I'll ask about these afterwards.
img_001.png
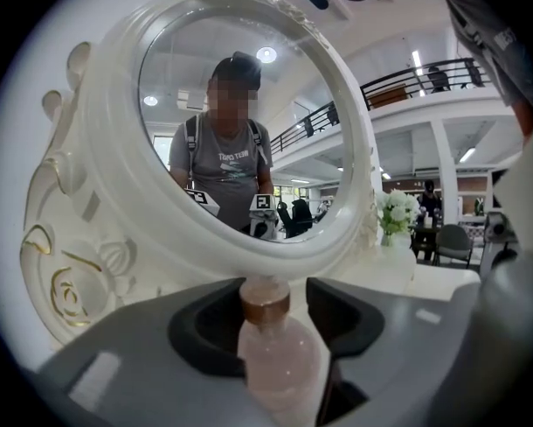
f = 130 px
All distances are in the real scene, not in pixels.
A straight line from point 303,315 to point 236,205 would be 23.0 inches long.
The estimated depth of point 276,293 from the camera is 2.9 inches.
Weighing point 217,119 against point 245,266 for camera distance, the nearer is point 245,266.
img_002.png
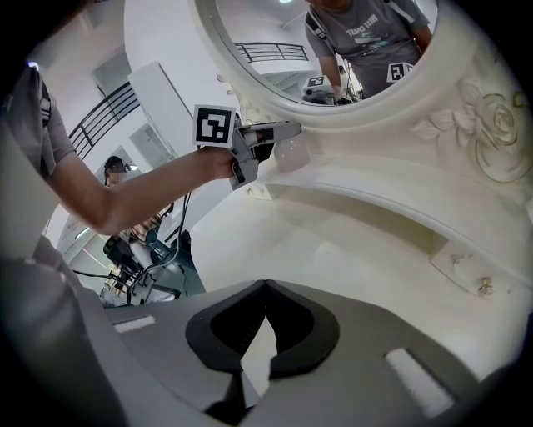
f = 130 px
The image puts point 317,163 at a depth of 10.0 inches.
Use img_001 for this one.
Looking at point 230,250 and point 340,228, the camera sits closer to point 230,250.
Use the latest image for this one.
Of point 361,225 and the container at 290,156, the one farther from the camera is the container at 290,156.
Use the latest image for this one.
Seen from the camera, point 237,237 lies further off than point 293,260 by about 4.8 inches.
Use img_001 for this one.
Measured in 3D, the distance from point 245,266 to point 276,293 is 1.7 inches.
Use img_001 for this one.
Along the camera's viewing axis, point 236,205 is 26.2 inches out.
